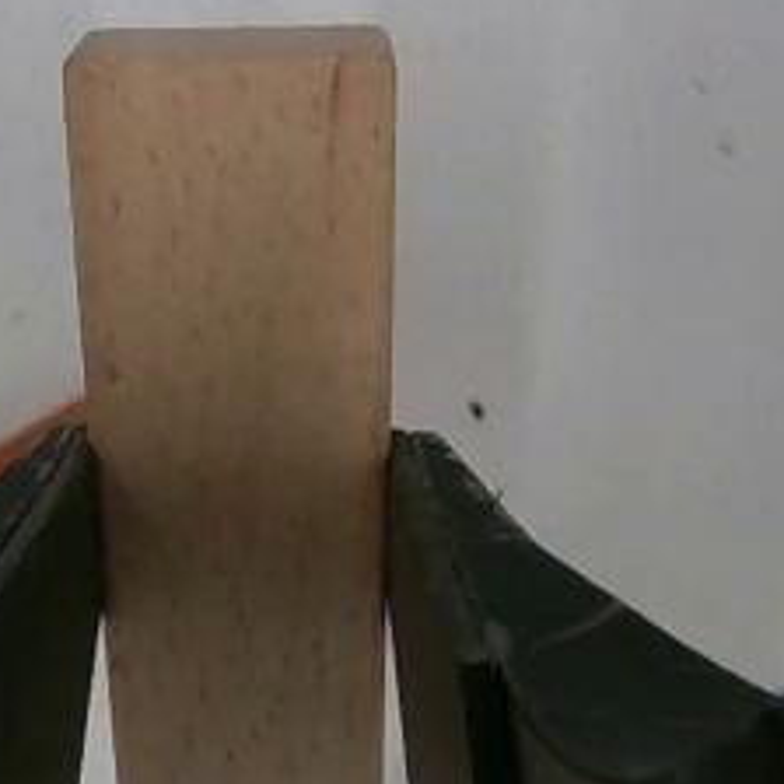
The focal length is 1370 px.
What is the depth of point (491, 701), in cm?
7.7
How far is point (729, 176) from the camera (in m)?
0.249
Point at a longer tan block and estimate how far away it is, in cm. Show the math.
Pixel: (225, 148)
Endpoints: (89, 433), (386, 433)
Apparent span = 386 − 89 = 297 px
Physical span ≈ 2.9 cm
Depth = focal length × physical span / apparent span = 1370 × 2.9 / 297 = 13.4 cm
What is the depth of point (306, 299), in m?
0.129
